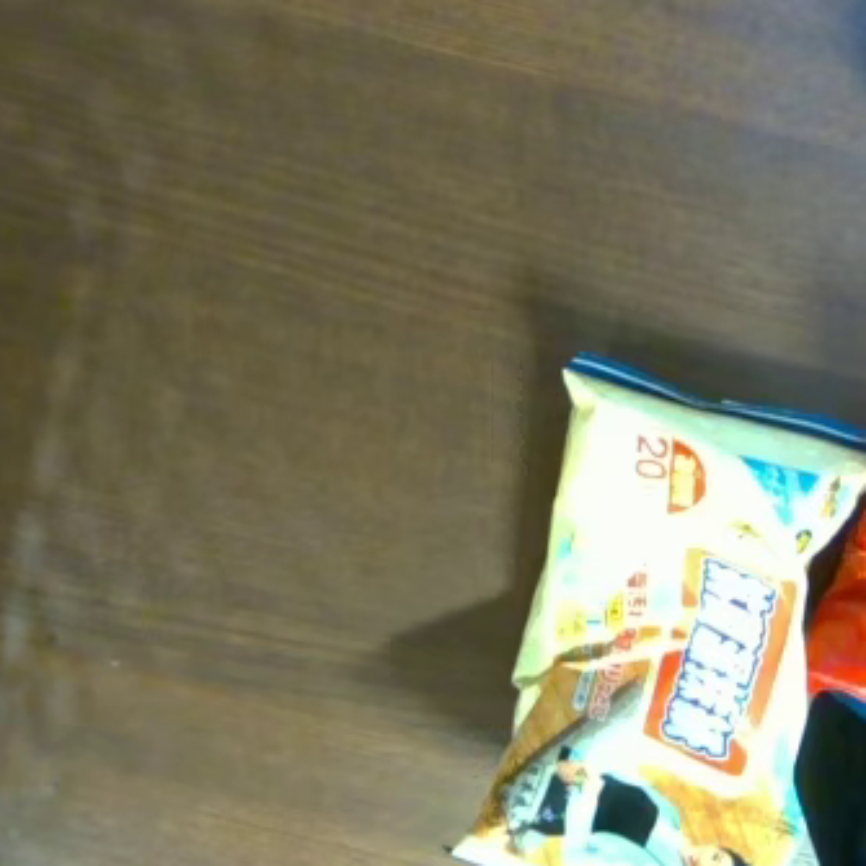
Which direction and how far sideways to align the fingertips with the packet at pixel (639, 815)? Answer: Right: 9.3cm
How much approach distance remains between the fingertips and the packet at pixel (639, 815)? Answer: 14.9cm
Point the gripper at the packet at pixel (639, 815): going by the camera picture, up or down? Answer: Down
